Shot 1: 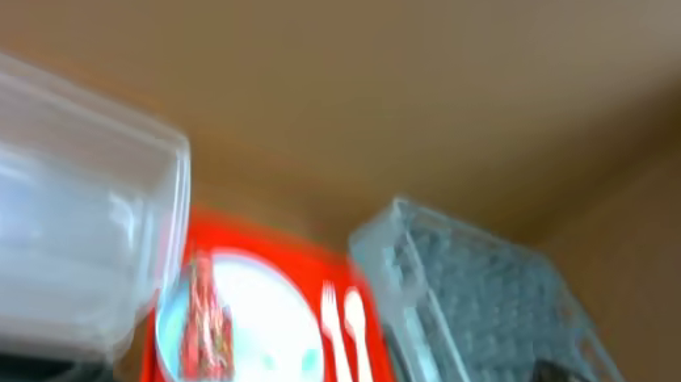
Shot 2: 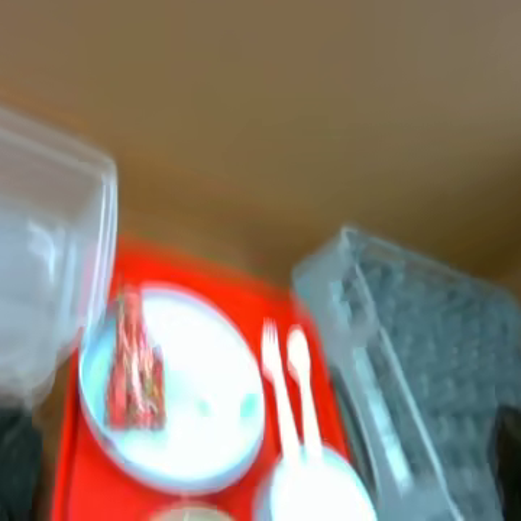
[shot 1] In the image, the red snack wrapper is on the left.
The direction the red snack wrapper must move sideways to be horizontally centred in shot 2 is right.
